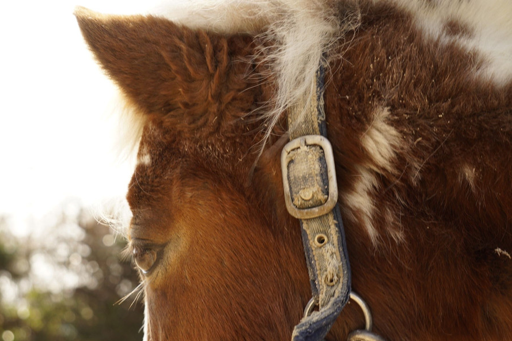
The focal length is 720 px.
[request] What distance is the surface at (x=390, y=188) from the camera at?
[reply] The camera is separated from the surface at (x=390, y=188) by 47.5 centimetres.
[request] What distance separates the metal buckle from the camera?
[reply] Relative to the camera, the metal buckle sits at a depth of 47.3 centimetres.
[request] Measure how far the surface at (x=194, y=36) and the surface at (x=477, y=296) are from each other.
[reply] distance from the surface at (x=194, y=36) to the surface at (x=477, y=296) is roughly 26.1 centimetres
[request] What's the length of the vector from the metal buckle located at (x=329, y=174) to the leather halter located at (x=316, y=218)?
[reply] The straight-line distance between the metal buckle located at (x=329, y=174) and the leather halter located at (x=316, y=218) is 3.1 centimetres.
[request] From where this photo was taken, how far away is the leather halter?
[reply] The camera sees the leather halter at a depth of 48.1 centimetres.
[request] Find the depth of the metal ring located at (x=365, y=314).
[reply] Along the camera's viewing axis, the metal ring located at (x=365, y=314) is 47.7 centimetres out.
